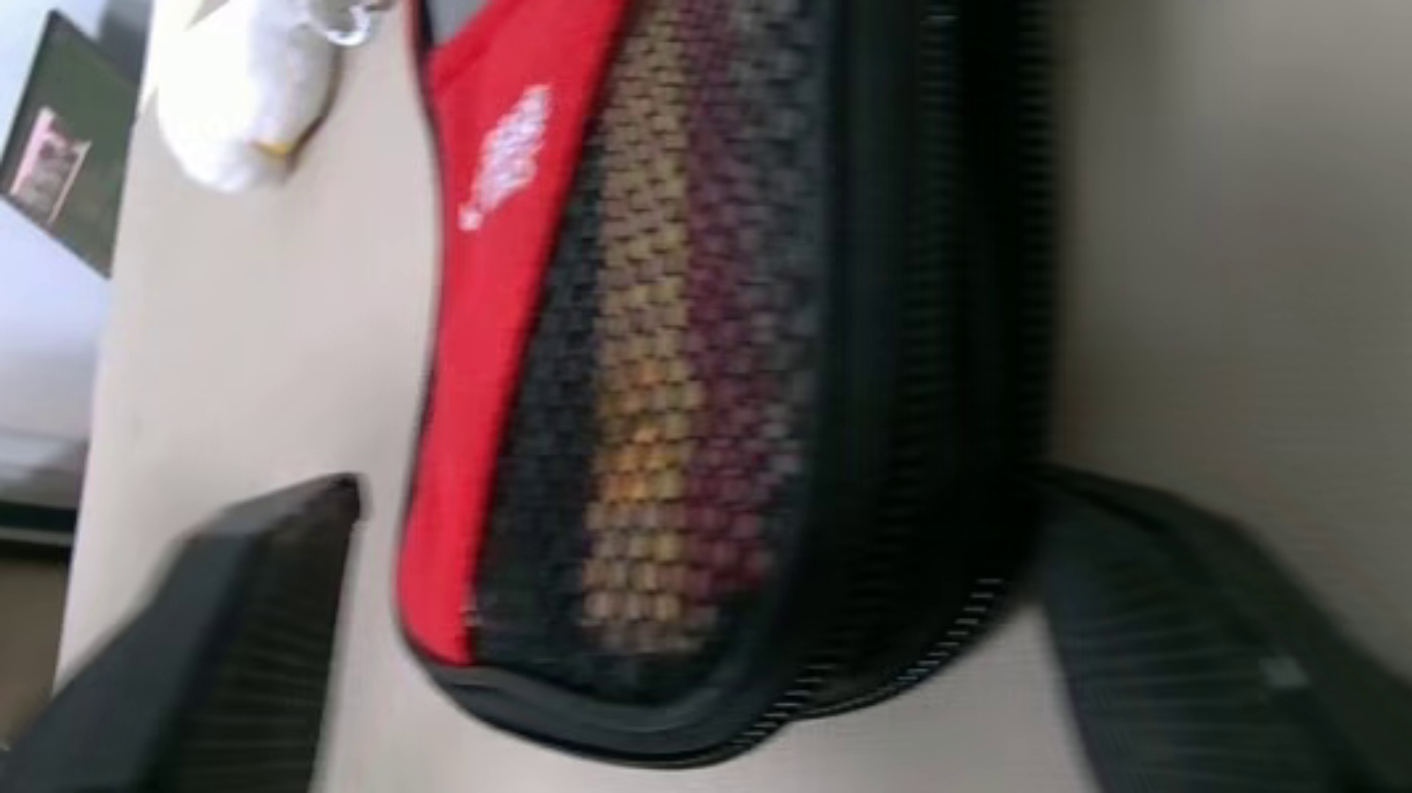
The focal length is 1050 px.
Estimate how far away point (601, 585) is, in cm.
12.4
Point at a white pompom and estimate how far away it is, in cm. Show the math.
Position in the image: (249, 75)
Endpoints: (207, 17), (289, 165)
Apparent size = √((289 - 207)² + (165 - 17)²) = 169 px
Real size ≈ 5.2 cm
Distance = focal length · real size / apparent size = 1050 · 5.2 / 169 = 32.3 cm
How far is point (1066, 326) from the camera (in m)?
0.111
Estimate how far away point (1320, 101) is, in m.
0.098
